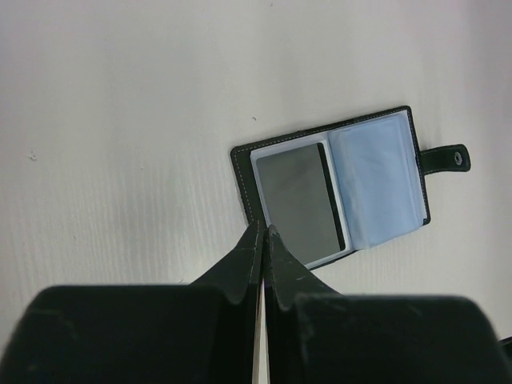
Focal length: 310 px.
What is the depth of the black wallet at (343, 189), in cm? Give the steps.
Physical span ≈ 16.8 cm
Opposite edges: (245, 215), (468, 158)
Span in the image = √((468 - 245)² + (215 - 158)²) = 230 px
Depth = focal length · physical span / span in the image = 310 · 16.8 / 230 = 22.6 cm
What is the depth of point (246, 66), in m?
0.217
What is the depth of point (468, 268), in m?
0.293
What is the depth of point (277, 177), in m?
0.222
